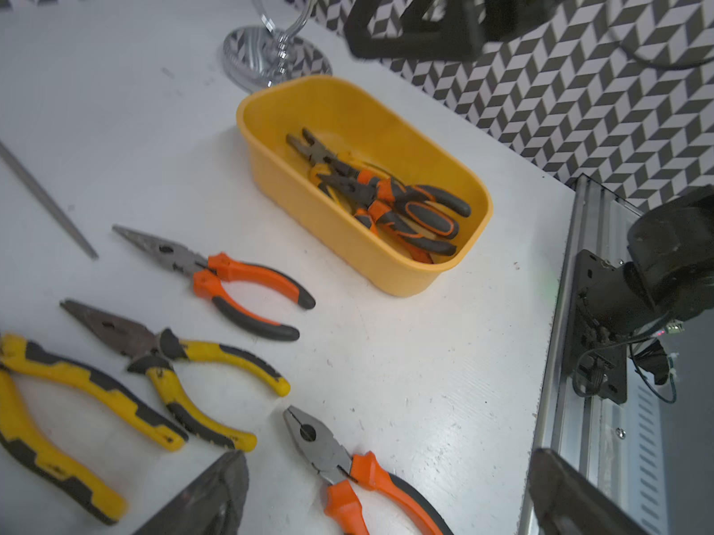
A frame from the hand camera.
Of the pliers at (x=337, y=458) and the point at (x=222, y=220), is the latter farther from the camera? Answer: Yep
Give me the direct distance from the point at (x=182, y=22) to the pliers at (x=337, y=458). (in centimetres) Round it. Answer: Approximately 57 centimetres
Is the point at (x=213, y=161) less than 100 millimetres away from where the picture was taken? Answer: Nope
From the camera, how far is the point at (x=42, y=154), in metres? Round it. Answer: Approximately 0.29 metres
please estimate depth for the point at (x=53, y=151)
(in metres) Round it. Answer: Approximately 0.29 metres
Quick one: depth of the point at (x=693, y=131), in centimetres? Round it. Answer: Approximately 42 centimetres
